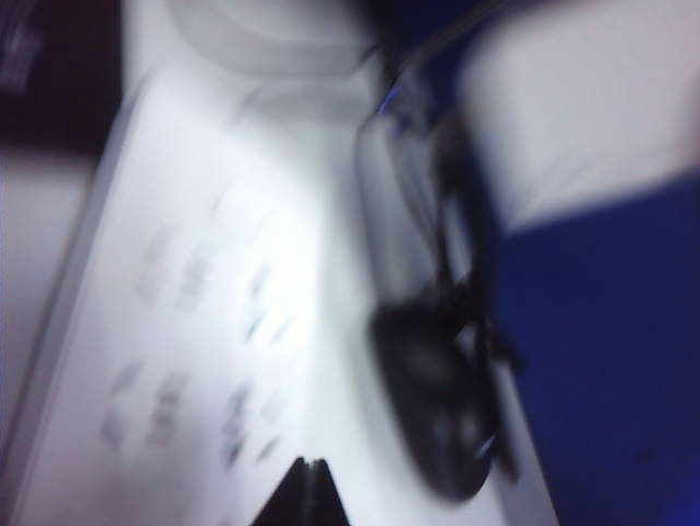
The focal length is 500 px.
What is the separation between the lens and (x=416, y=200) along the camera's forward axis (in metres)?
0.374

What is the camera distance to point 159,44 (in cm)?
23.7

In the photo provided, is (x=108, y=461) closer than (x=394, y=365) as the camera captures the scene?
Yes

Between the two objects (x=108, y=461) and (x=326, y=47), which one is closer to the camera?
(x=108, y=461)

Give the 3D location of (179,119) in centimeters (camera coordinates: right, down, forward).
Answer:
(-7.8, -6.6, 23.1)

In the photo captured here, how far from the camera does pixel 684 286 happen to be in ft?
1.181

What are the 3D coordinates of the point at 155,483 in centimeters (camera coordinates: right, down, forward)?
(-6.0, 6.8, 15.5)

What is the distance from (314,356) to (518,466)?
0.691 ft

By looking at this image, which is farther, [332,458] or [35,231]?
[332,458]

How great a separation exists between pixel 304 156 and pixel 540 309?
267 millimetres

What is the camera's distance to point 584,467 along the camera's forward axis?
40.4 centimetres

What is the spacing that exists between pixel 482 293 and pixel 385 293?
2.37 inches

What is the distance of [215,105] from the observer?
0.251 meters

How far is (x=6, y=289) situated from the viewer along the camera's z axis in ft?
0.531

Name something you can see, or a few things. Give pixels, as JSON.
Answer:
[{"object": "socket", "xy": [184, 316]}]

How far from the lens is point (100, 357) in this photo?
161 millimetres

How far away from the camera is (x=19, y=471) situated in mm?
149

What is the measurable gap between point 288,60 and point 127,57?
4.28 inches
